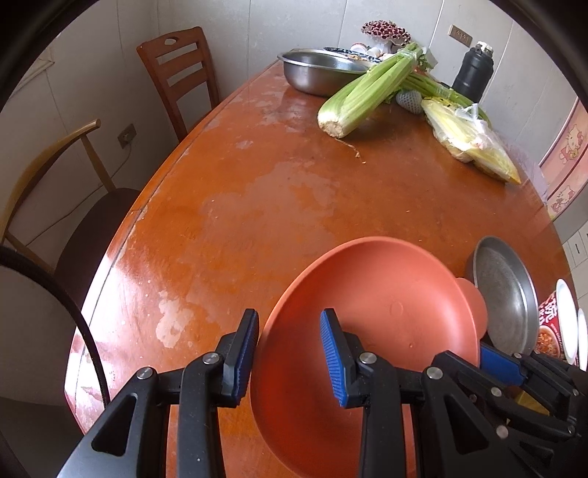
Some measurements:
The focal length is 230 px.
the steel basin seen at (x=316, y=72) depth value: 0.258 m
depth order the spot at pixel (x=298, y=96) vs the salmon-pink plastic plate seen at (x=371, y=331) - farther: The spot at pixel (x=298, y=96)
